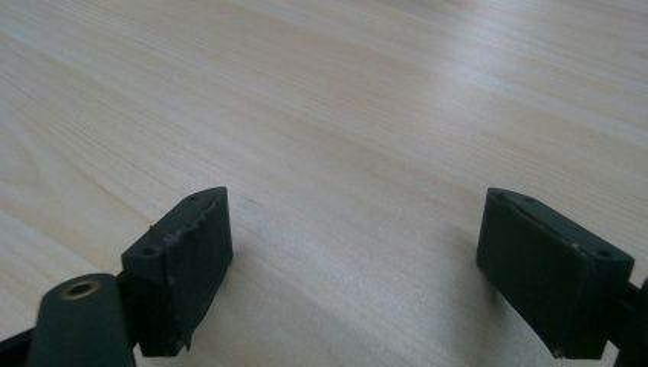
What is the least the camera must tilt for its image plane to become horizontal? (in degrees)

Around 32°

